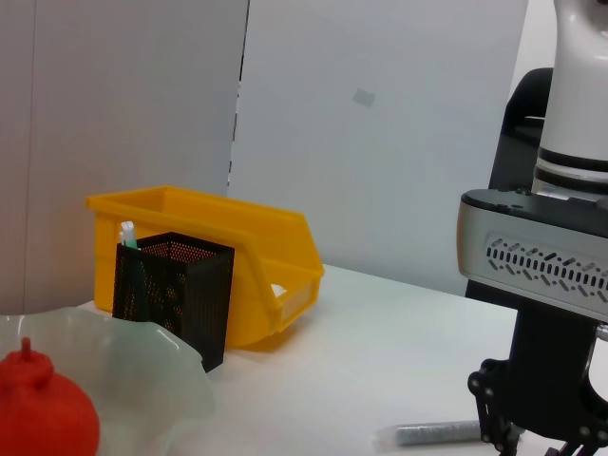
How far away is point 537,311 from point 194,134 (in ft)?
1.99

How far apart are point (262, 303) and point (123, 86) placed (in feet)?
1.02

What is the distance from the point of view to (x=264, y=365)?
535mm

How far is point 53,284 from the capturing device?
2.052 feet

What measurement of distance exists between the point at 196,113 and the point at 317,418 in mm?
493

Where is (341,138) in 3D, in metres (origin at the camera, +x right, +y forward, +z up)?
(0.067, 0.881, 0.140)

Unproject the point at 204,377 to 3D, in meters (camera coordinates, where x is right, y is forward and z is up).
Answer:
(-0.060, 0.378, -0.096)

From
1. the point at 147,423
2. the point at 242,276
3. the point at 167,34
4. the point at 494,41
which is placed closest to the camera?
the point at 147,423

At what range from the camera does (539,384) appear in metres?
0.31

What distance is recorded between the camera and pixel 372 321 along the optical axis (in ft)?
2.24

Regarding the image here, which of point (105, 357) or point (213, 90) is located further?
point (213, 90)

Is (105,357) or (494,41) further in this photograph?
(494,41)

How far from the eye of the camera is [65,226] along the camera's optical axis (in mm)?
622

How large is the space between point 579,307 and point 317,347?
345mm

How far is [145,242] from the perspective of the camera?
0.50 metres

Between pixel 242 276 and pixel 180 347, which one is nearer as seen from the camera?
pixel 180 347

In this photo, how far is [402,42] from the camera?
83.2 cm

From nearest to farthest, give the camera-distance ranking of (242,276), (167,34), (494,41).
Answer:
1. (242,276)
2. (167,34)
3. (494,41)

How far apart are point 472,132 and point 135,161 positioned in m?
0.47

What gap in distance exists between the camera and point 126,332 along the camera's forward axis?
44.5 centimetres

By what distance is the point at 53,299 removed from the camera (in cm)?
63.0

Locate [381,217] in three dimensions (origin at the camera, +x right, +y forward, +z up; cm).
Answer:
(12.9, 88.9, 2.0)

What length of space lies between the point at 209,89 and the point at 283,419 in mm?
523
